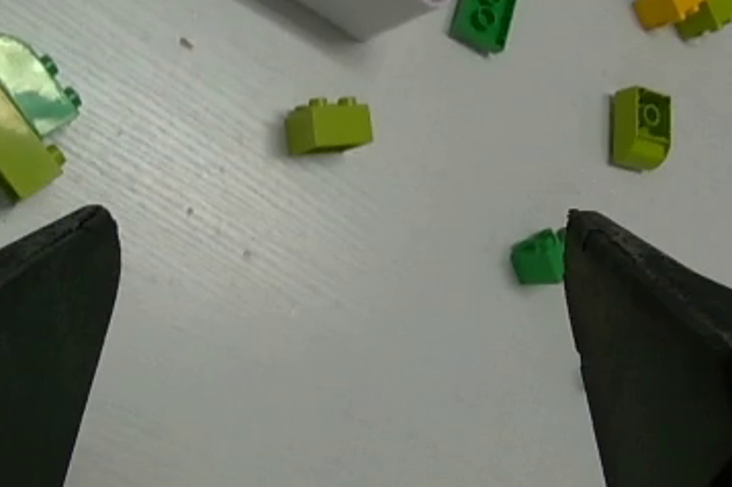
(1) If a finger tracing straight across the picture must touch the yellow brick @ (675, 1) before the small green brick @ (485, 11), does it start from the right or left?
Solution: Right
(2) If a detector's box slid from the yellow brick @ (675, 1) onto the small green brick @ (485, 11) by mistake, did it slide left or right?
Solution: Left
